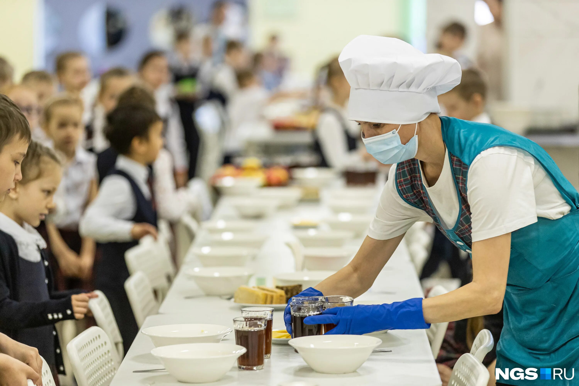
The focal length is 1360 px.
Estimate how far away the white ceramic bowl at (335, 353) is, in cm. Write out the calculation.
Endpoints: (288, 343), (381, 343)
True size ≈ 21.2 cm
Size in pixels = 381 - 288 = 93 px
Distance from the camera = focal length * true size / size in pixels = 1360 * 21.2 / 93 = 310.0 cm
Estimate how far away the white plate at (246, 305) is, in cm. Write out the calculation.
Endpoints: (235, 304), (287, 304)
True size ≈ 15.9 cm
Size in pixels = 287 - 235 = 52 px
Distance from the camera = focal length * true size / size in pixels = 1360 * 15.9 / 52 = 415.8 cm
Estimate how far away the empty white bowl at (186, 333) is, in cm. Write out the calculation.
Endpoints: (149, 336), (232, 330)
True size ≈ 20.8 cm
Size in pixels = sqrt((232 - 149)^2 + (336 - 330)^2) = 83 px
Distance from the camera = focal length * true size / size in pixels = 1360 * 20.8 / 83 = 340.8 cm
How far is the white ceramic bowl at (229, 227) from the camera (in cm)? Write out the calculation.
Endpoints: (202, 226), (256, 224)
True size ≈ 26.6 cm
Size in pixels = sqrt((256 - 202)^2 + (226 - 224)^2) = 54 px
Distance from the camera = focal length * true size / size in pixels = 1360 * 26.6 / 54 = 669.9 cm
